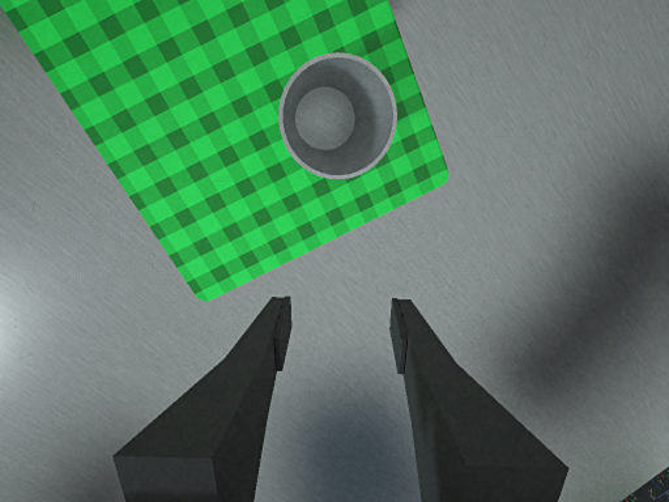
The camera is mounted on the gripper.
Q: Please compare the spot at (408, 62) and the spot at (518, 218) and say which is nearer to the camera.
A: The spot at (408, 62)
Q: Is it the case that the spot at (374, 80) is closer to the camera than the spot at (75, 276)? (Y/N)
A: Y
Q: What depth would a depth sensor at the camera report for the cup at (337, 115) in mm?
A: 365 mm
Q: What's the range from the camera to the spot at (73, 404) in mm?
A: 423 mm
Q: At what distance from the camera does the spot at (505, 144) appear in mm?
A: 403 mm
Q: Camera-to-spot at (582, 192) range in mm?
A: 433 mm
